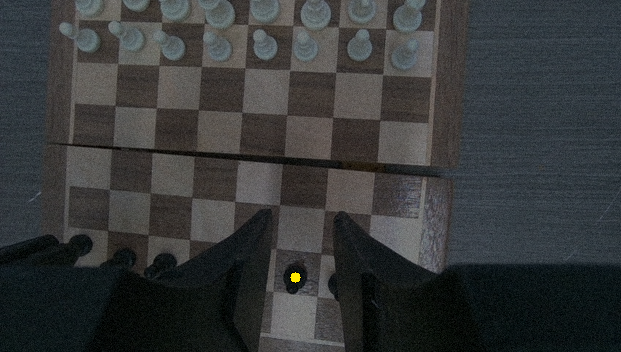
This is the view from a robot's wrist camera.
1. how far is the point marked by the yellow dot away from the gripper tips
From the end effector fingertips to the point marked by the yellow dot it is 72mm.
